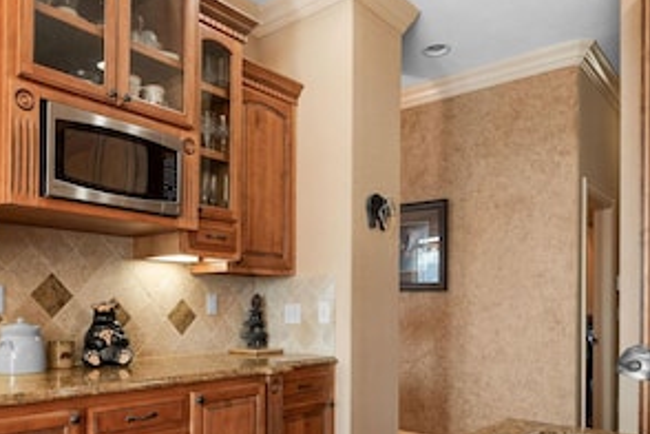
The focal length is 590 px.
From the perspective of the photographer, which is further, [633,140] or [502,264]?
[502,264]

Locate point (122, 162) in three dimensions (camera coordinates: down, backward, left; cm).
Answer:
(-20, -226, 79)

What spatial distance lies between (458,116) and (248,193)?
234 centimetres

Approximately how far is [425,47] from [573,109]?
108 cm

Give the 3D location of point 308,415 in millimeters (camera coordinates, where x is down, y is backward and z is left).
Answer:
(982, -2813, 89)

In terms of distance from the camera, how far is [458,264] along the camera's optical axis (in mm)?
4662

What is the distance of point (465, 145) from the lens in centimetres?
477

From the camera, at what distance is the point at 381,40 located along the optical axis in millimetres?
3536

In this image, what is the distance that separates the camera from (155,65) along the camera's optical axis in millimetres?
2516

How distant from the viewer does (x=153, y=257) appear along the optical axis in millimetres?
2745

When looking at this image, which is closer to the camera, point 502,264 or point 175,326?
point 175,326

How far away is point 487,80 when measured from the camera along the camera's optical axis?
4.67m

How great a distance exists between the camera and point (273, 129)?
3.23 m

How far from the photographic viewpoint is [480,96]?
15.5ft

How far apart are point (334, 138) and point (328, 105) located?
7.6 inches

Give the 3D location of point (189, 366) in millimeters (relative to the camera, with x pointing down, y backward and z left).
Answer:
(671, -2524, 614)

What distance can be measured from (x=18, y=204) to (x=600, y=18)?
11.4ft

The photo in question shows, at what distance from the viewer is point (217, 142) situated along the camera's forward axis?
9.47ft

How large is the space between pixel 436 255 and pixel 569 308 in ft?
3.41

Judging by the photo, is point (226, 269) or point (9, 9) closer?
point (9, 9)

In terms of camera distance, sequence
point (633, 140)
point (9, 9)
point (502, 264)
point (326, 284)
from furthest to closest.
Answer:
point (502, 264), point (326, 284), point (633, 140), point (9, 9)

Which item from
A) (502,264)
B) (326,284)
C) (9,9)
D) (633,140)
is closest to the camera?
(9,9)

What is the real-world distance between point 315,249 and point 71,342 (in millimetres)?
1374
